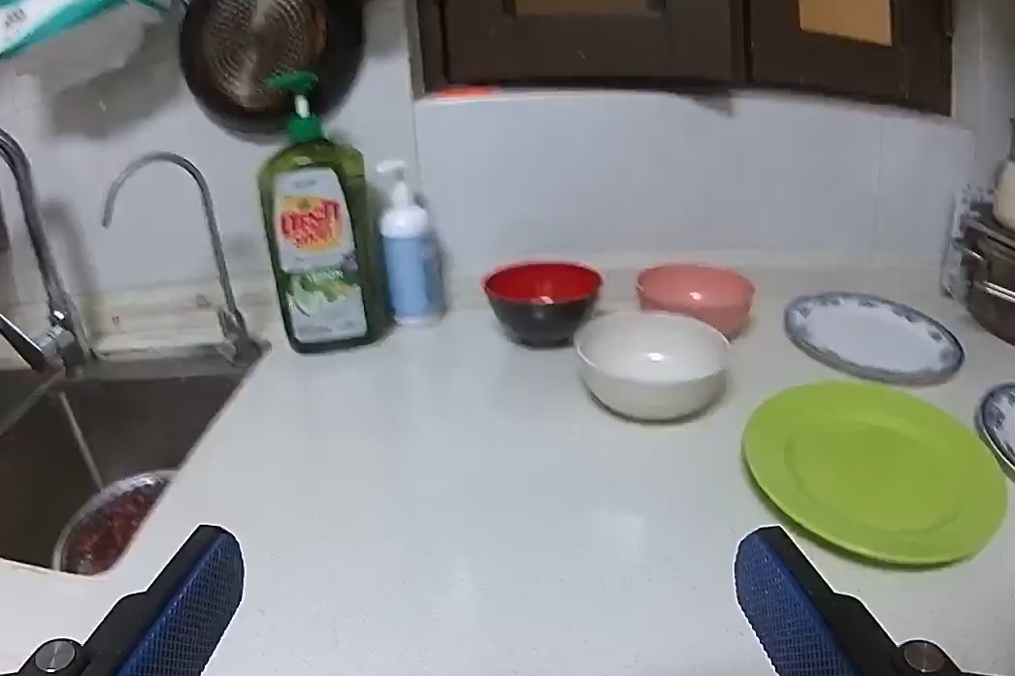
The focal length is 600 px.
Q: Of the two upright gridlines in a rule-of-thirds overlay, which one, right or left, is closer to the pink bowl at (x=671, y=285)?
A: right
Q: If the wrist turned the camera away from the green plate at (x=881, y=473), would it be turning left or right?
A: left
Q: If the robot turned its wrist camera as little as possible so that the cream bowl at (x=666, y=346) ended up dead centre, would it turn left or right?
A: right
